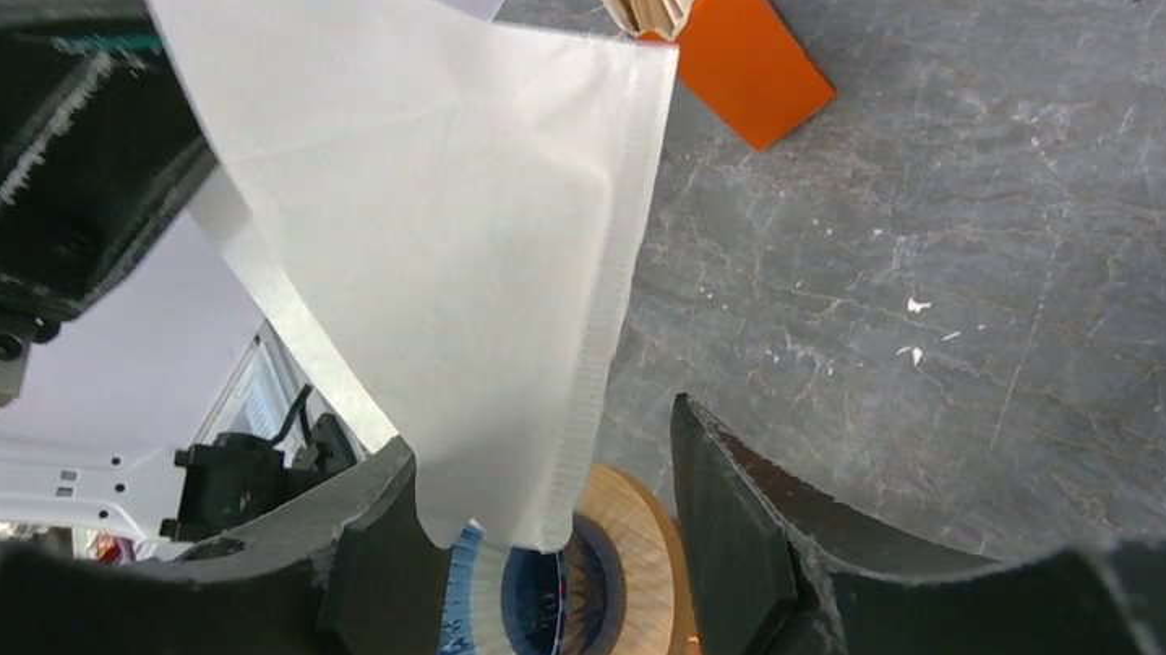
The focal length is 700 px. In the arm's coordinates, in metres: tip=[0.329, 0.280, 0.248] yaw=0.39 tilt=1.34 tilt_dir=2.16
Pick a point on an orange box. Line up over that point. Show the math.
Orange box: pixel (746, 70)
Going straight down, the gripper lands at: (566, 415)
Offset right in the picture ≈ -0.021 m (as if seen from straight overhead; perspective puts the point's pixel right of the landing spot)
Offset up in the picture ≈ 0.224 m
Picture right, in the arm's axes = (cos(yaw), sin(yaw)) = (cos(0.39), sin(0.39)) = (0.925, 0.380)
Picture up, in the arm's axes = (-sin(yaw), cos(yaw)) = (-0.380, 0.925)
Move = offset right × picture right + offset up × picture up = -0.021 × (0.925, 0.380) + 0.224 × (-0.380, 0.925) = (-0.105, 0.199) m
New position = tip + move = (0.329, 0.280) + (-0.105, 0.199) = (0.224, 0.479) m
Length of the move = √((-0.105)² + 0.199²) = 0.225 m
Lined up already (within 0.02 m)? 0.225 ≥ 0.02, so no
